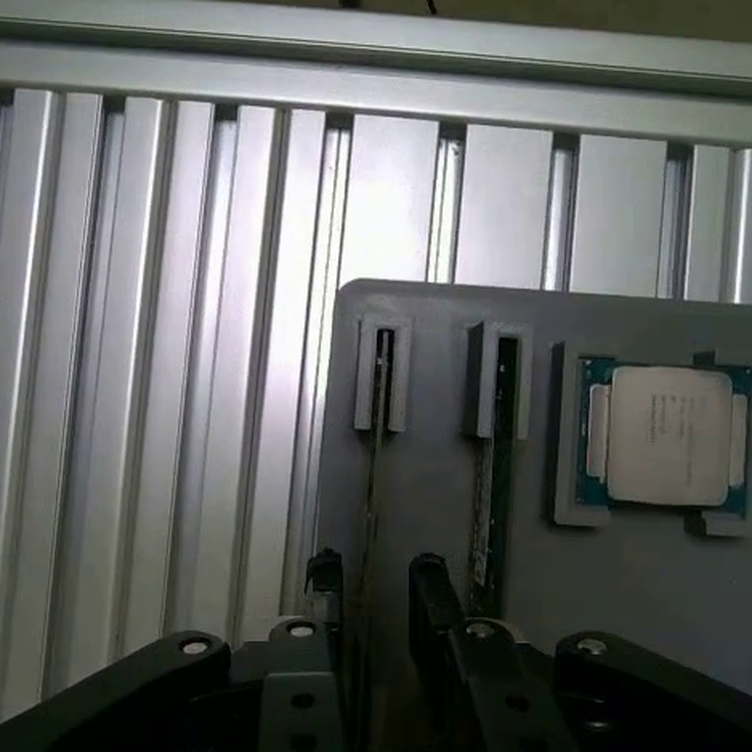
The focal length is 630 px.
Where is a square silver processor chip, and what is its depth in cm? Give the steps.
Location: (669, 432)
Endpoints: (667, 503), (673, 367)
Apparent span = sqrt((673 - 667)^2 + (503 - 367)^2) = 136 px
Physical span: about 4.2 cm
Distance = focal length * physical span / apparent span = 630 * 4.2 / 136 = 19.5 cm
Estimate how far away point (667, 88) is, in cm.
22.6
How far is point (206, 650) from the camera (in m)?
0.097
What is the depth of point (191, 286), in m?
0.220
